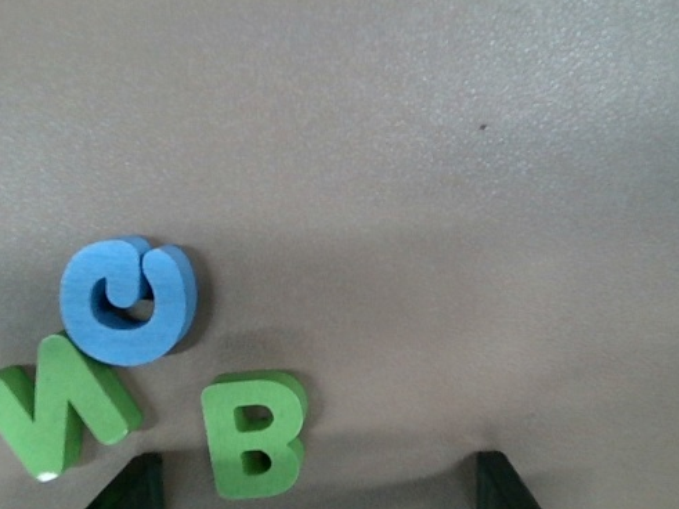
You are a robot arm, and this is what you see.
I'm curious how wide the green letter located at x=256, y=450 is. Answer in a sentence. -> A grasp on the green letter located at x=256, y=450 requires a jaw opening of about 2.3 cm.
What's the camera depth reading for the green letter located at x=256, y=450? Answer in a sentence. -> In camera coordinates, the green letter located at x=256, y=450 has a depth of 14.1 cm.
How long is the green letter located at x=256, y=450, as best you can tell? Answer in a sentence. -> The real-world length of the green letter located at x=256, y=450 comes to approximately 3.2 cm.
